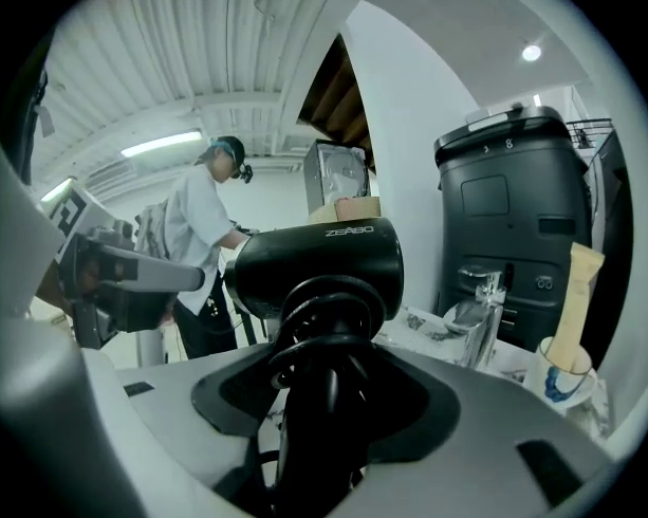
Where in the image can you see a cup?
[558, 385]

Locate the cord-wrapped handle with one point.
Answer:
[321,412]

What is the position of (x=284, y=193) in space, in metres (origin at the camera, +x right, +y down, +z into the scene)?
(-0.757, -1.261, 2.942)

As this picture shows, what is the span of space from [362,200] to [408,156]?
34.0 cm

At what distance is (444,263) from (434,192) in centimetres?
44.1

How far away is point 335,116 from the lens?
5.482 ft

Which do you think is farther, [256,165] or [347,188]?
[256,165]

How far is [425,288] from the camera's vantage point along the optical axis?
0.77 metres

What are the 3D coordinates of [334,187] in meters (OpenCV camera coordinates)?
(0.100, -0.685, 1.462)

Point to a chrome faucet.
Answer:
(480, 303)

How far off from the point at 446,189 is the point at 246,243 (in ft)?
2.32

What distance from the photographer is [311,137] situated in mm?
2185

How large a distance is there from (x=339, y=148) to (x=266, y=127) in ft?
4.81

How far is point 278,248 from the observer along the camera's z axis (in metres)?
0.10

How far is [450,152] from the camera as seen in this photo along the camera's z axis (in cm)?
42.5

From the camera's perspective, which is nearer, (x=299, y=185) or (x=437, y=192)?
(x=437, y=192)

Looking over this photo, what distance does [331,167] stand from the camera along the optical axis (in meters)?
1.44

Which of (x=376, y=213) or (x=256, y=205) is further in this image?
(x=256, y=205)

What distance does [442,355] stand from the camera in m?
0.23

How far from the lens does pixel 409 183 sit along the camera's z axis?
2.208ft
